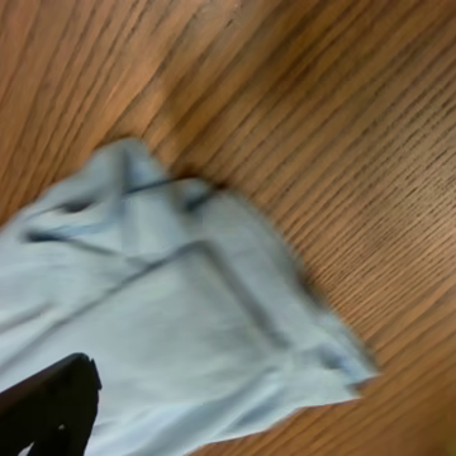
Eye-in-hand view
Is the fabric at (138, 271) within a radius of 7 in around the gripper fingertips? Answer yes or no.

yes

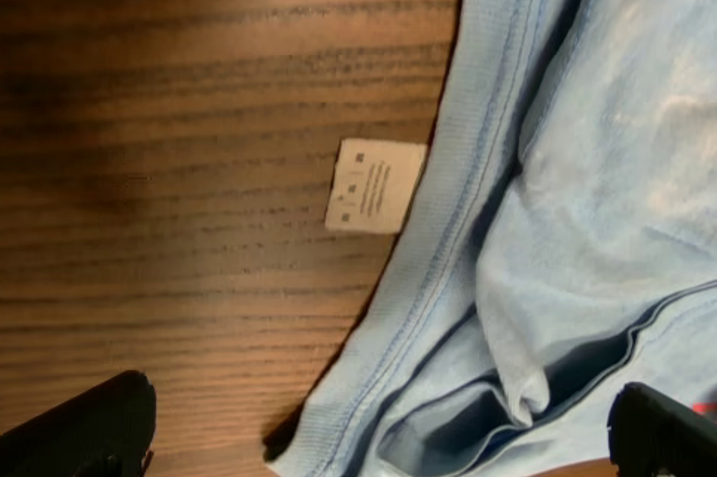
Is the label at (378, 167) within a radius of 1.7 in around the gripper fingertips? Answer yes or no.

no

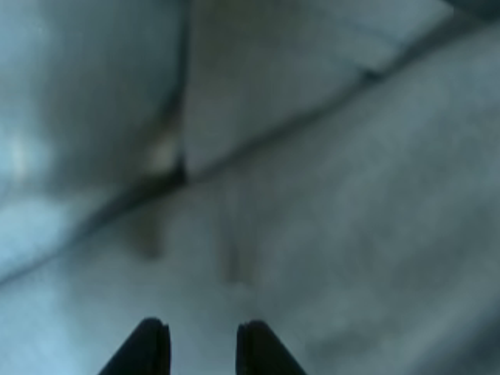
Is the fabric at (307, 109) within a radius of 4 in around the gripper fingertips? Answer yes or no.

yes

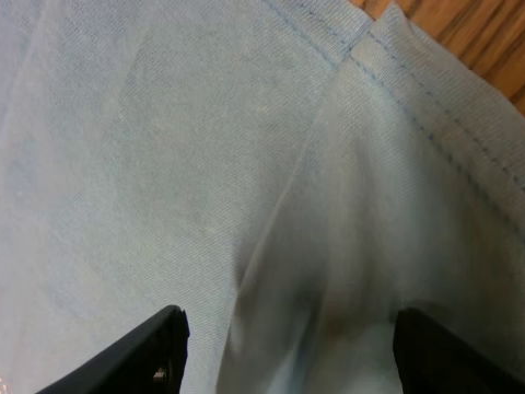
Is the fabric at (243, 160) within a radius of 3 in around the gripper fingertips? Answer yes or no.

yes

